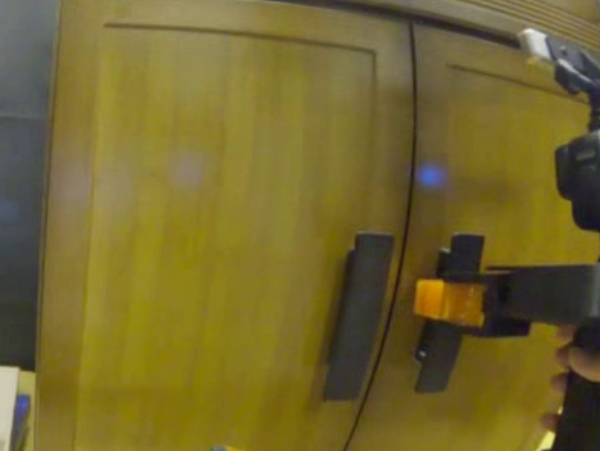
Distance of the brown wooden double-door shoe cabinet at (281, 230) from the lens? 298 mm
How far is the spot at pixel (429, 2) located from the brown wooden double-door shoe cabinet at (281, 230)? 202 mm
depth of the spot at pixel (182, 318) 291 mm
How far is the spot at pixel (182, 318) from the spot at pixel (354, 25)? 236 mm
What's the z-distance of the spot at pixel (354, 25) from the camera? 291 mm
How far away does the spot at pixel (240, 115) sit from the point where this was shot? 280 mm
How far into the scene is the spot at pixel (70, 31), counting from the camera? 243 mm
